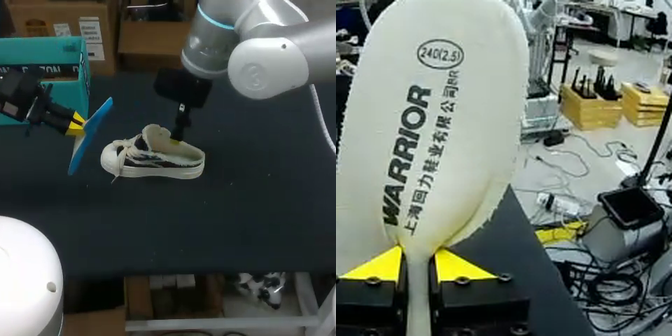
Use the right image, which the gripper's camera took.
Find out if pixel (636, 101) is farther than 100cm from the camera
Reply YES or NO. YES
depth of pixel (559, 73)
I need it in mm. ~2841mm
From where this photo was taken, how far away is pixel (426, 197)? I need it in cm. ~9.6cm
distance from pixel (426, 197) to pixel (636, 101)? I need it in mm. ~2871mm
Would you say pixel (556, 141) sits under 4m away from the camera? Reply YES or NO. YES
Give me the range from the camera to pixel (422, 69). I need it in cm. ~9.0cm
